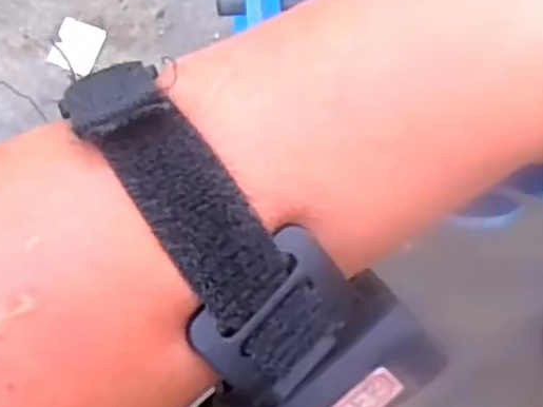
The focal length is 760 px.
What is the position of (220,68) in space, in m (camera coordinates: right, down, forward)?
(-0.013, -0.033, 0.180)

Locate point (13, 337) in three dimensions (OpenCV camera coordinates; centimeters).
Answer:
(-5.2, 2.7, 15.0)

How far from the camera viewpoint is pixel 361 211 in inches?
6.99

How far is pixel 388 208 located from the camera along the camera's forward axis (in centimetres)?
18.0

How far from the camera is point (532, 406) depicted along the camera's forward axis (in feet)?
2.312

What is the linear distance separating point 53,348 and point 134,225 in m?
0.030

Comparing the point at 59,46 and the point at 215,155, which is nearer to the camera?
the point at 215,155

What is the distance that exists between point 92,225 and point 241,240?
0.032m

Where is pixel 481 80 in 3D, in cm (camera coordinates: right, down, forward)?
(4.7, -2.9, 18.4)

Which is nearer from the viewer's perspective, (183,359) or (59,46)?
(183,359)

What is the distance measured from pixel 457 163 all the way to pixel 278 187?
0.044 m

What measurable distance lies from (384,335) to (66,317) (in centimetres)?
9.3

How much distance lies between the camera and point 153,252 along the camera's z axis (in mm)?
163

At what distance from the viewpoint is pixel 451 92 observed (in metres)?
0.182

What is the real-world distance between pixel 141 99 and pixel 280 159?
0.034 meters

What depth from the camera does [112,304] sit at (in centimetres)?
15.9

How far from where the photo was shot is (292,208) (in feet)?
0.561

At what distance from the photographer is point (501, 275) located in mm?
698

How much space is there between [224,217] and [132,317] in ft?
0.094

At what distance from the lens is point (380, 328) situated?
0.214 meters
